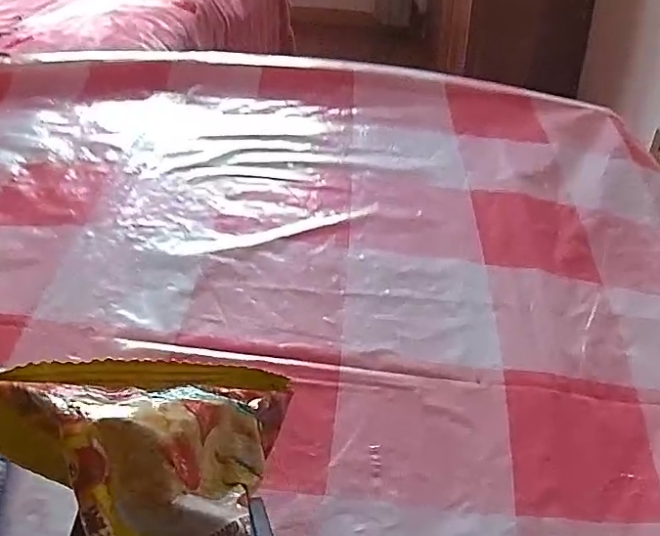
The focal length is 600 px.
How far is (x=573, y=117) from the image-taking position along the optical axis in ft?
1.166

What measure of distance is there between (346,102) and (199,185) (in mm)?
117

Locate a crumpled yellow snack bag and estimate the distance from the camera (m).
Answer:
[146, 432], 0.097 m

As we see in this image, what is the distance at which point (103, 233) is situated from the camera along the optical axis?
0.244 meters

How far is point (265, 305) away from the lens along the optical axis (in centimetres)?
21.7

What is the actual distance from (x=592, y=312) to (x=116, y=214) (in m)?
0.206

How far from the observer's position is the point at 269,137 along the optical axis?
0.311m

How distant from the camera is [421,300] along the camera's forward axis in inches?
8.89

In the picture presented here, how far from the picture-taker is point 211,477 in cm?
10.5

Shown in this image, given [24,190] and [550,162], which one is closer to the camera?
[24,190]

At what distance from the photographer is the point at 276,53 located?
1.443 m

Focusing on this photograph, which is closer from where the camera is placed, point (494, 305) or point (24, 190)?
point (494, 305)

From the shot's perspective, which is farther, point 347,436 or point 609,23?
point 609,23

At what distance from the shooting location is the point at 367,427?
0.180 metres

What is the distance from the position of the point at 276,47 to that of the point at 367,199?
4.190ft

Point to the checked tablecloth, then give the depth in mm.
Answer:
(516, 327), 220 mm

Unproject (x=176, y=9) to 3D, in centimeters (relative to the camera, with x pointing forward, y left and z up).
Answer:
(92.5, 23.0, 44.1)

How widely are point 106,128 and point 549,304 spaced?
24.3cm

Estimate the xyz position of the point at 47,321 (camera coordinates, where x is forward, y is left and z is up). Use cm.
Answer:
(20.3, 10.3, -1.8)
